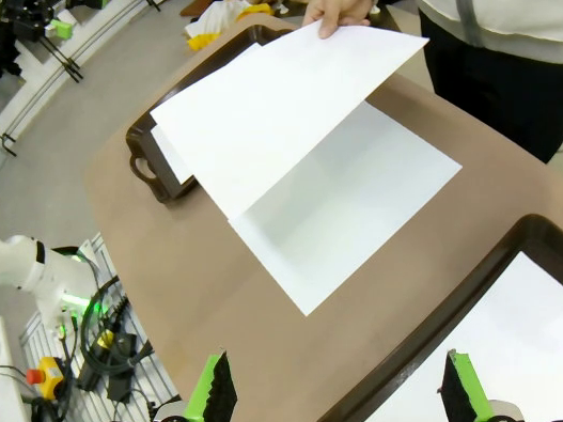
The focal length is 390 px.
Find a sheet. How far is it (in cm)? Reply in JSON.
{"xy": [371, 173], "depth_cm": 54.5}
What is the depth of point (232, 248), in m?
0.564
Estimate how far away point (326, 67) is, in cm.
41.8
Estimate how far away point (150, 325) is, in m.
0.554
